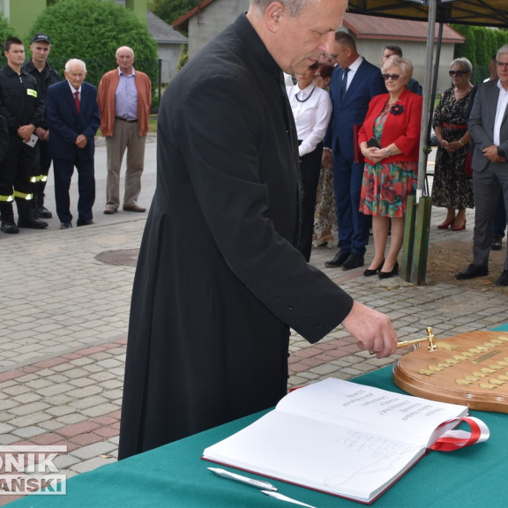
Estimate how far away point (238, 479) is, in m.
1.587
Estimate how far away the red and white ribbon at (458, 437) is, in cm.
179.4
